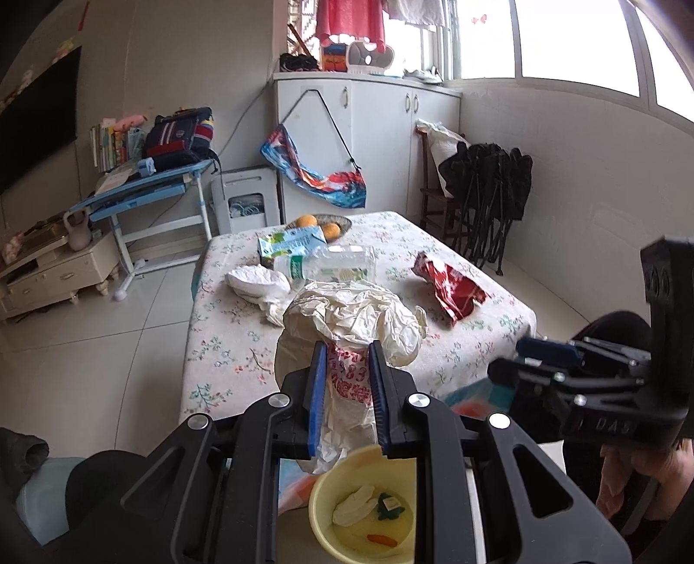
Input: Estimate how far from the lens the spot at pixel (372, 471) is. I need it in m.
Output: About 0.420 m.
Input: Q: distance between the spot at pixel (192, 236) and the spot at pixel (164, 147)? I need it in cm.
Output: Roughly 72.2 cm in a straight line.
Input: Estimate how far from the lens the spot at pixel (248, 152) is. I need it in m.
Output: I'd estimate 1.404 m.
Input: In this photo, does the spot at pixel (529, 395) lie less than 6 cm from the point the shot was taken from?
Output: Nope.
